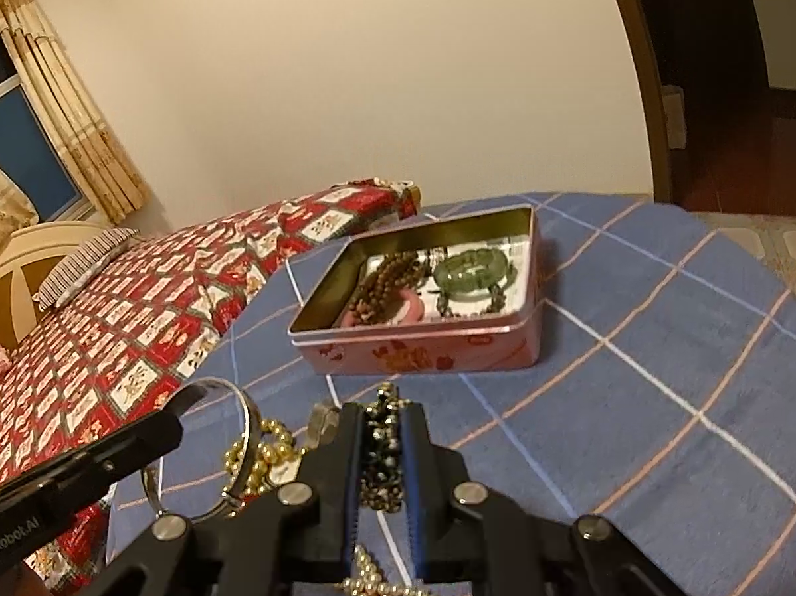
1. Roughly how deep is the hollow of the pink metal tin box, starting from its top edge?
4 centimetres
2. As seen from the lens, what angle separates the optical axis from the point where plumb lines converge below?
58°
